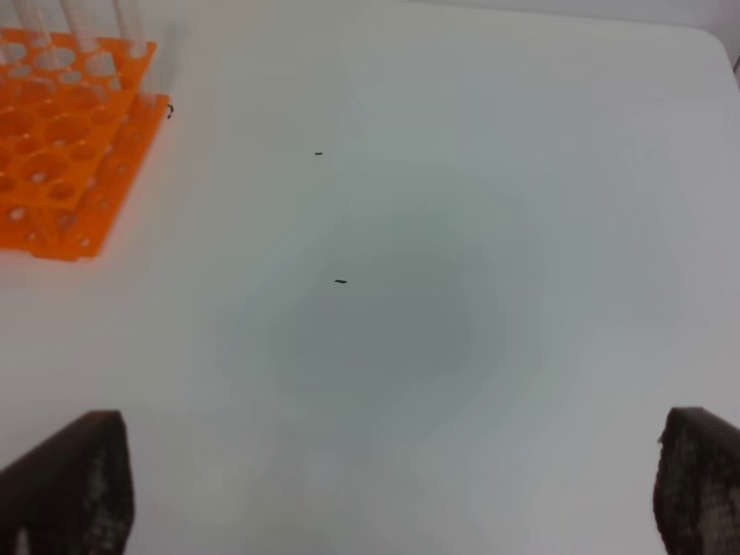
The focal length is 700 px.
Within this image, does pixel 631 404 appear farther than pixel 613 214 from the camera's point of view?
No

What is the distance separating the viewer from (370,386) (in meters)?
0.404

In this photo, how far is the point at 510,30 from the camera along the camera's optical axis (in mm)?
655

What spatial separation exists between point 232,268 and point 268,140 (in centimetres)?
13.1

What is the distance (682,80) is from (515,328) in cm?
32.4

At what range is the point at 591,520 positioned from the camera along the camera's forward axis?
0.359 meters

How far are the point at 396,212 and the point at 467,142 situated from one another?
0.320 ft

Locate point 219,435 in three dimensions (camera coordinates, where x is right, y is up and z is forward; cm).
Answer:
(-8.3, -8.5, 38.2)

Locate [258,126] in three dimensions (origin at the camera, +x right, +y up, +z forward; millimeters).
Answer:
(-89, 119, 553)

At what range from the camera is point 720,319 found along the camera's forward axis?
1.462ft

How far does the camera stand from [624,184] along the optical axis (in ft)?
1.719

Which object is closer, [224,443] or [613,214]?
[224,443]

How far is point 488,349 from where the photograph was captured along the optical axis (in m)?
0.424

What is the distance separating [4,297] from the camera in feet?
1.432

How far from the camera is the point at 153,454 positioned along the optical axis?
1.225ft

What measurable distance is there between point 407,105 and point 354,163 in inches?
3.33

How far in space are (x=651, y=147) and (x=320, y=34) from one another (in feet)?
0.991

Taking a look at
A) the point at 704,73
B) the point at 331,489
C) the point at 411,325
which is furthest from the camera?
the point at 704,73

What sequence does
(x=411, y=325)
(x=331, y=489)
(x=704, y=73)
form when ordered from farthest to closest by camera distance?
(x=704, y=73) > (x=411, y=325) > (x=331, y=489)

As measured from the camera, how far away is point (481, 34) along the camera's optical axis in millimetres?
649

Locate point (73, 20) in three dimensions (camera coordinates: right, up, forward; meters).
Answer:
(-0.197, 0.170, 0.468)

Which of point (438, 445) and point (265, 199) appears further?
point (265, 199)

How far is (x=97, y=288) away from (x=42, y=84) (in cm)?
14.9
